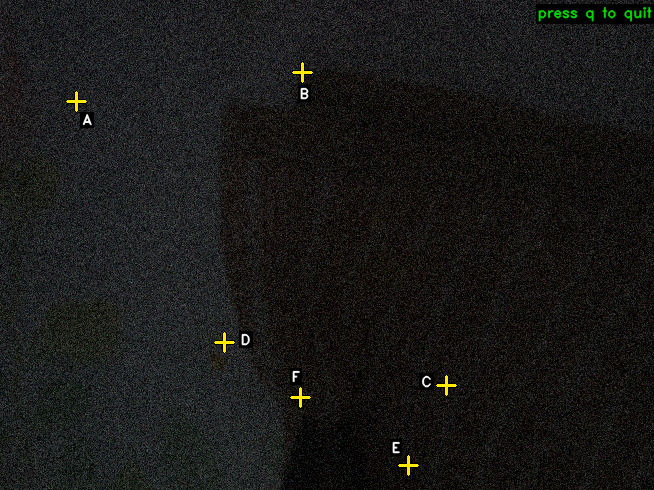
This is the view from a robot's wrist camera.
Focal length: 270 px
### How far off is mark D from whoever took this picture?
4.5 inches.

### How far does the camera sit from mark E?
About 3.4 inches.

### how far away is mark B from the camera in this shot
Looks like 3.5 inches.

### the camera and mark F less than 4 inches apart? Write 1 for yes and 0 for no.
1

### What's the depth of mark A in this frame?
It's about 4.0 inches away.

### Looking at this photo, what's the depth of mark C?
3.3 inches or so.

